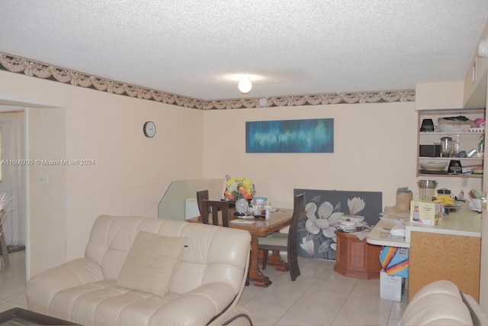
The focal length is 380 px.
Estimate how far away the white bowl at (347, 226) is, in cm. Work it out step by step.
Endpoints: (338, 226), (356, 226)
Physical span ≈ 23.8 cm
Apparent span = 356 − 338 = 18 px
Depth = focal length × physical span / apparent span = 380 × 23.8 / 18 = 502.4 cm
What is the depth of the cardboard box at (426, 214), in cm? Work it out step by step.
Endpoints: (409, 213), (443, 213)
Physical span ≈ 29.3 cm
Apparent span = 443 − 409 = 34 px
Depth = focal length × physical span / apparent span = 380 × 29.3 / 34 = 327.5 cm
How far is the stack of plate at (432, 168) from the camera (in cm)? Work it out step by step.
Endpoints: (418, 167), (446, 168)
Physical span ≈ 35.6 cm
Apparent span = √((446 − 418)² + (168 − 167)²) = 28 px
Depth = focal length × physical span / apparent span = 380 × 35.6 / 28 = 483.1 cm
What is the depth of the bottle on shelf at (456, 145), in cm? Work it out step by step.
Endpoints: (456, 133), (455, 156)
Physical span ≈ 28.2 cm
Apparent span = √((456 − 455)² + (156 − 133)²) = 23 px
Depth = focal length × physical span / apparent span = 380 × 28.2 / 23 = 465.9 cm
